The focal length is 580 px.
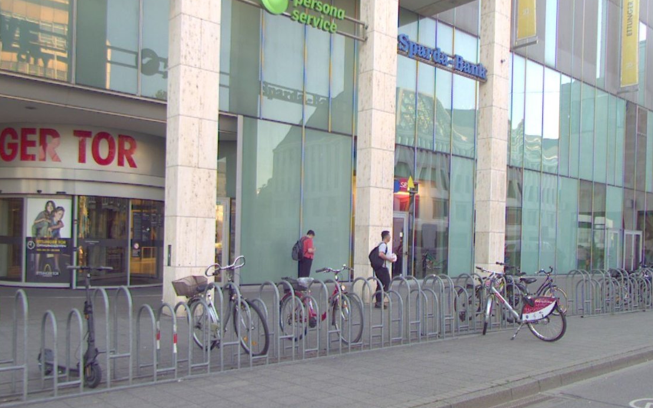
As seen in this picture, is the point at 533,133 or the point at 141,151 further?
the point at 533,133

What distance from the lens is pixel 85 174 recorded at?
1508 centimetres

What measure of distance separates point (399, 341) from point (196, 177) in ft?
16.1

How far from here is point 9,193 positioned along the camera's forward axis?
15.4 meters

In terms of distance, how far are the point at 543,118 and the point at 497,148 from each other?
9.57 meters

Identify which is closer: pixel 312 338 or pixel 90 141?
pixel 312 338

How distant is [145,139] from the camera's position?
16.0 metres

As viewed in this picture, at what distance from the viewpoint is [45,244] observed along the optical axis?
1513 cm

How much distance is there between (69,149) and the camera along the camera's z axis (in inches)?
587

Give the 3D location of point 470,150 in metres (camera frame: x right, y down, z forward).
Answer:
(5.39, -1.91, 22.39)

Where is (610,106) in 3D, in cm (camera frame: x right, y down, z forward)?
(1434, -470, 3031)

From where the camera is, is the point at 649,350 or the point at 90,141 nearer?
the point at 649,350

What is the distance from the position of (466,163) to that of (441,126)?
188cm

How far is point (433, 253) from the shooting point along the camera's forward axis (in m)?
32.4

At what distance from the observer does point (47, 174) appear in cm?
1483

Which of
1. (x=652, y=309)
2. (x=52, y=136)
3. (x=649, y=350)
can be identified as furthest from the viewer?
(x=52, y=136)

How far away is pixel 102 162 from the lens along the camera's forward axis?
15223mm

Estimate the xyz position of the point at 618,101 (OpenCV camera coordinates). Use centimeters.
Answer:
(1499, -502, 3087)

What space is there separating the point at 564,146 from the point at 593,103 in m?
3.66

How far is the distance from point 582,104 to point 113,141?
2215 cm

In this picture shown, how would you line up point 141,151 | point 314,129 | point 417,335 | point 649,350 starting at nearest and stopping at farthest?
point 649,350
point 417,335
point 141,151
point 314,129

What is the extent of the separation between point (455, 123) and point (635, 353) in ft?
48.4

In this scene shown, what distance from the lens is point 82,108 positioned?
1349 cm
